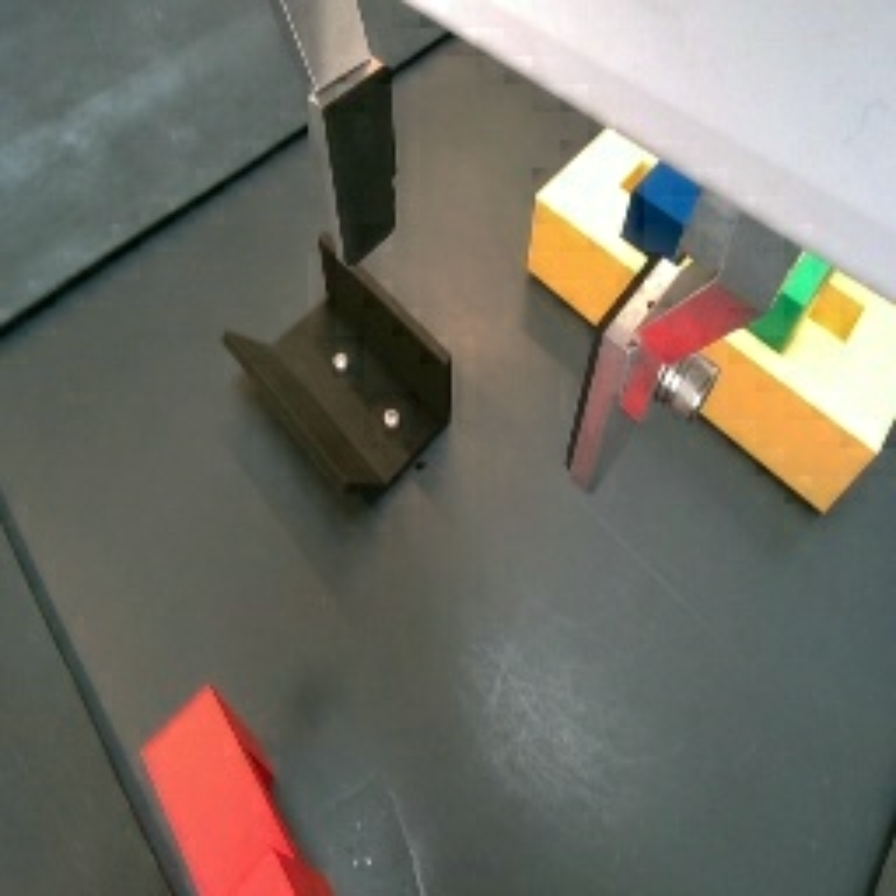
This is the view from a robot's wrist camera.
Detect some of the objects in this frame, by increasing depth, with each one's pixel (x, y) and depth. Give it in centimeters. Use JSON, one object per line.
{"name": "red block", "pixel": [211, 778], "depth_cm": 20.6}
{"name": "yellow block", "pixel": [817, 411], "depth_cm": 30.0}
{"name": "green block", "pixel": [806, 278], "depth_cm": 30.3}
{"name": "blue block", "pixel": [663, 204], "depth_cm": 32.9}
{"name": "black metal bracket", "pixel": [355, 383], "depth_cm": 36.5}
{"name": "yellow block", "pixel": [579, 250], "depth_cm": 36.9}

